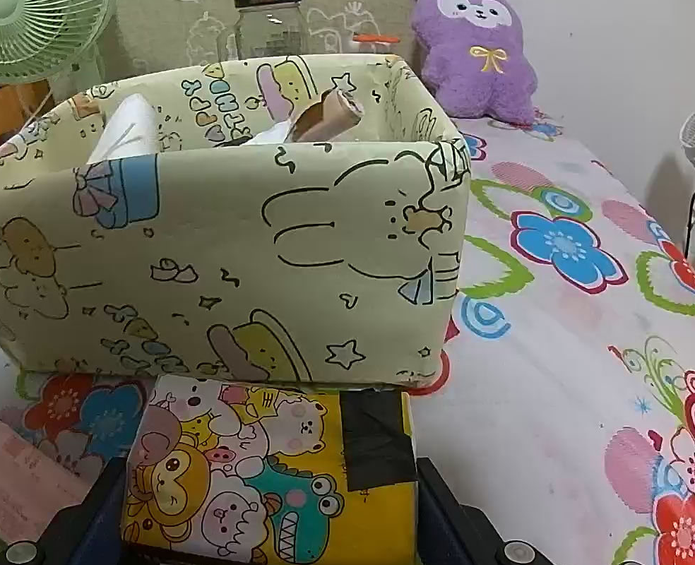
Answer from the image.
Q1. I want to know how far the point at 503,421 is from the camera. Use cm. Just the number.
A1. 15.6

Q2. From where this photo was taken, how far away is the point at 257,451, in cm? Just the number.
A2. 10.0

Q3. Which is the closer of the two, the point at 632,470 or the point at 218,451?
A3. point at 218,451

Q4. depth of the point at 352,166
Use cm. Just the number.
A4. 10.6

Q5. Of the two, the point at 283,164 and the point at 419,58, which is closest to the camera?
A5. point at 283,164

